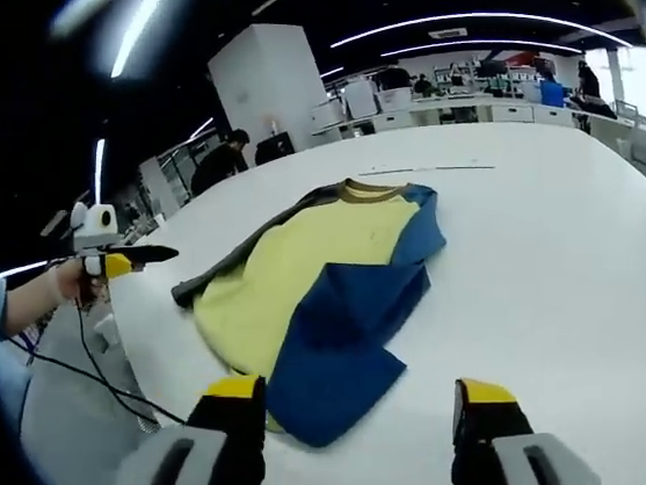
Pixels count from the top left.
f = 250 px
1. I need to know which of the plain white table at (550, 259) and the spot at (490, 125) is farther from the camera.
the spot at (490, 125)
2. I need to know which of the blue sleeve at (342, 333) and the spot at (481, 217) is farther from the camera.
the spot at (481, 217)
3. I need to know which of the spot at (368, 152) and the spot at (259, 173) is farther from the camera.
the spot at (259, 173)
